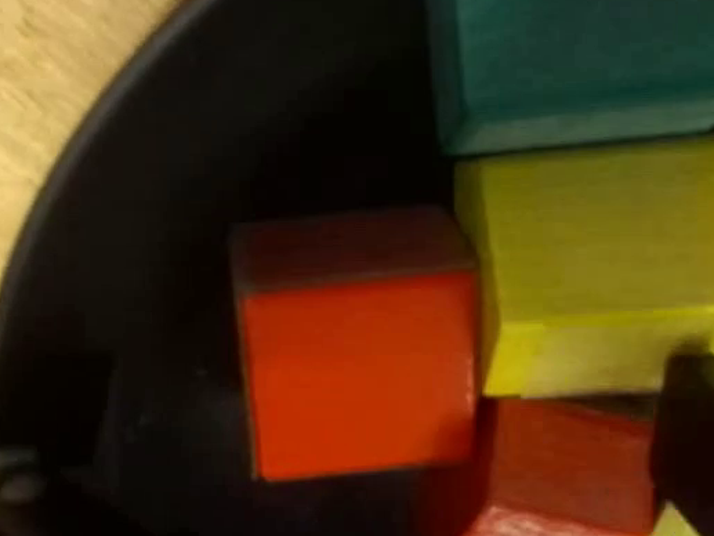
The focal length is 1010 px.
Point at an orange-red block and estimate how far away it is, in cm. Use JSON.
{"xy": [355, 281], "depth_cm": 14.7}
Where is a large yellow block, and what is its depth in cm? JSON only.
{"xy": [619, 228], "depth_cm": 14.2}
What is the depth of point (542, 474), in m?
0.159
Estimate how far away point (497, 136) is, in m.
0.132
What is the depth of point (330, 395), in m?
0.155
